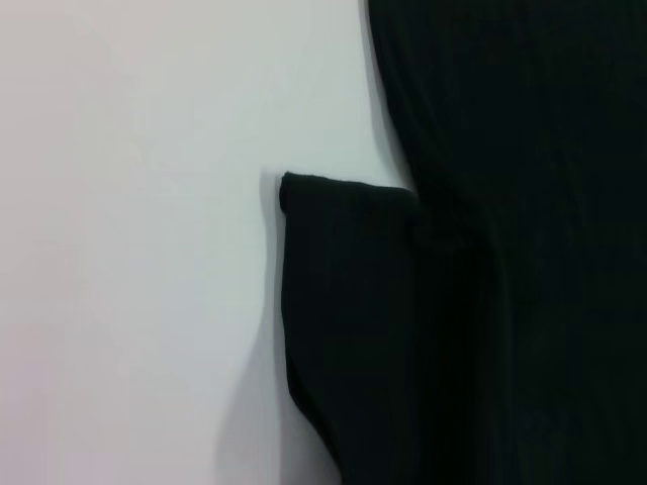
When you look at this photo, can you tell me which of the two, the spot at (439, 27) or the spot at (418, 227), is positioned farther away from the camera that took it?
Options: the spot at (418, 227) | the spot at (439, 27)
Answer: the spot at (439, 27)
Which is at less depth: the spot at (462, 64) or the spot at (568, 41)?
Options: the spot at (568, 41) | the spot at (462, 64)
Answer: the spot at (462, 64)
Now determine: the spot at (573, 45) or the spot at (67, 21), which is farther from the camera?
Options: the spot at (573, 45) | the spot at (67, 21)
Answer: the spot at (573, 45)
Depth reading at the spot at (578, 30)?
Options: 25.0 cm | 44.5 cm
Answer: 44.5 cm
